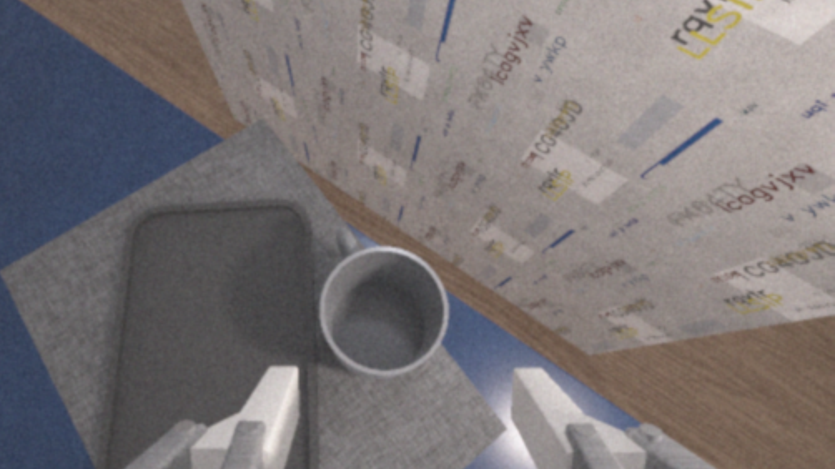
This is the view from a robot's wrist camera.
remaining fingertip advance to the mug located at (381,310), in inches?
10.0 in
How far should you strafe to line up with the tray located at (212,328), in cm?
left: 15.6 cm
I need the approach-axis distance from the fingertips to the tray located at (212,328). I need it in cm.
24.1 cm
